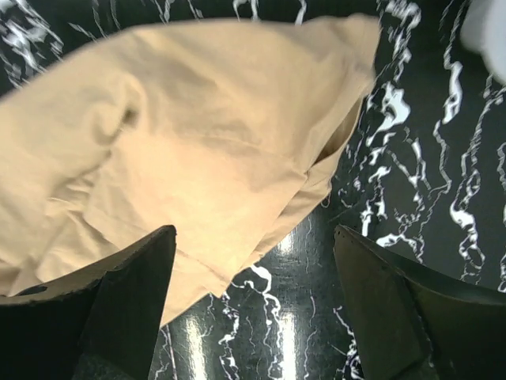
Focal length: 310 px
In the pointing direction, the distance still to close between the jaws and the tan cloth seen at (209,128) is 15 cm.
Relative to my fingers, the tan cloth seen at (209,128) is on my left.
